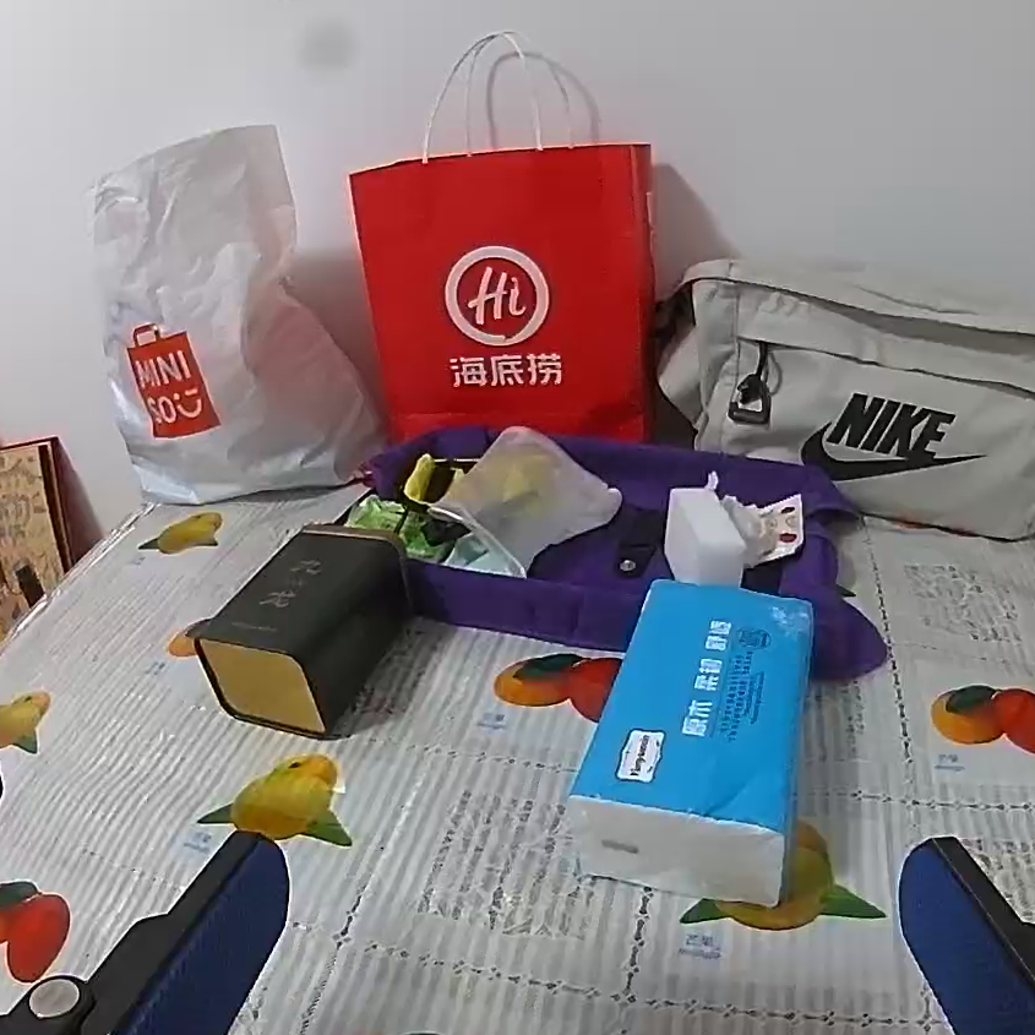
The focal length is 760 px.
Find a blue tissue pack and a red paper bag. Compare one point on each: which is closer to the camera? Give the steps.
Blue tissue pack: pixel (685, 791), depth ≈ 29.0 cm
Red paper bag: pixel (507, 266), depth ≈ 54.5 cm
Comparison: 29.0 < 54.5
Answer: blue tissue pack
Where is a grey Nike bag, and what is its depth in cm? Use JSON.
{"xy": [943, 410], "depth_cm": 50.7}
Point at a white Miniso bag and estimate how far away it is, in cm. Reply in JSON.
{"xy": [235, 393], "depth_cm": 54.5}
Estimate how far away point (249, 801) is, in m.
0.36
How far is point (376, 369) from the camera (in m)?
0.68
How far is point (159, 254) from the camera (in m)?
0.47
